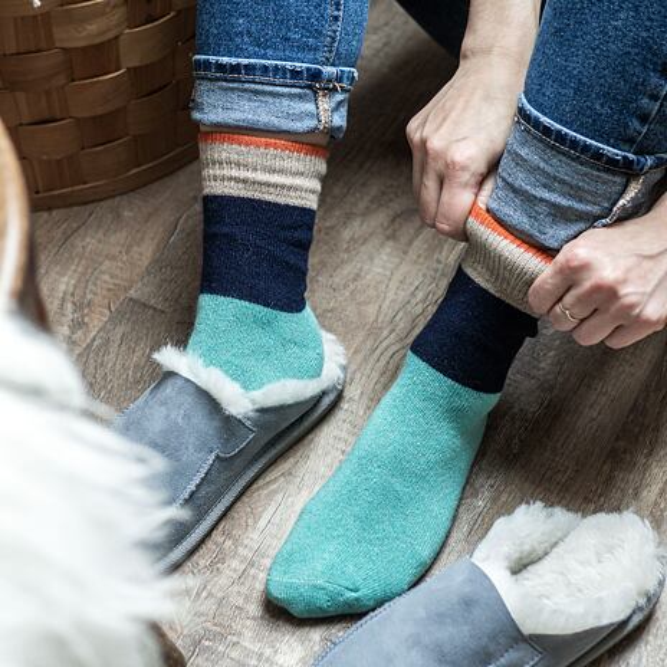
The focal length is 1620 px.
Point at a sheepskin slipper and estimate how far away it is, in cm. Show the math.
Location: (222, 434)
Edges: (158, 483), (337, 342)
Apparent span = √((337 - 158)² + (483 - 342)²) = 228 px
Actual span ≈ 18.2 cm
Distance = focal length · actual span / apparent span = 1620 · 18.2 / 228 = 129.3 cm
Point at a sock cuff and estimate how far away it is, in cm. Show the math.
Location: (262, 168)
Edges: (200, 157), (322, 178)
Apparent span = √((322 - 200)² + (178 - 157)²) = 124 px
Actual span ≈ 9.9 cm
Distance = focal length · actual span / apparent span = 1620 · 9.9 / 124 = 129.3 cm
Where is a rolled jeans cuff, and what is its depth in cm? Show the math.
Location: (272, 95)
Edges: (194, 89), (347, 101)
Apparent span = √((347 - 194)² + (101 - 89)²) = 153 px
Actual span ≈ 12.0 cm
Distance = focal length · actual span / apparent span = 1620 · 12.0 / 153 = 127.1 cm
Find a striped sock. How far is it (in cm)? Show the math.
Location: (414, 443)
Edges: (316, 615), (523, 245)
Apparent span = √((523 - 316)² + (615 - 245)²) = 424 px
Actual span ≈ 34.4 cm
Distance = focal length · actual span / apparent span = 1620 · 34.4 / 424 = 131.4 cm
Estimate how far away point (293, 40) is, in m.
1.26
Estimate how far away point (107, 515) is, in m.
0.88
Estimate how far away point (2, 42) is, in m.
1.36
